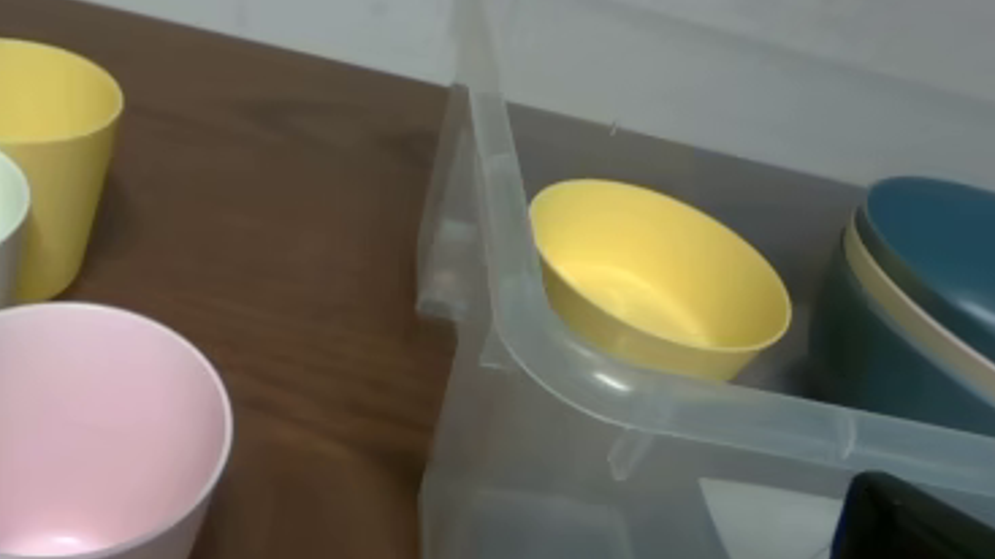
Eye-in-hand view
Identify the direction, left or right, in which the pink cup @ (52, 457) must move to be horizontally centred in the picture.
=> right
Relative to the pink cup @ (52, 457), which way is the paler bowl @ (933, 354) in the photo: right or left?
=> right
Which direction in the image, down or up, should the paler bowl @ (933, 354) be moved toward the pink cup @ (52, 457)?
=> down
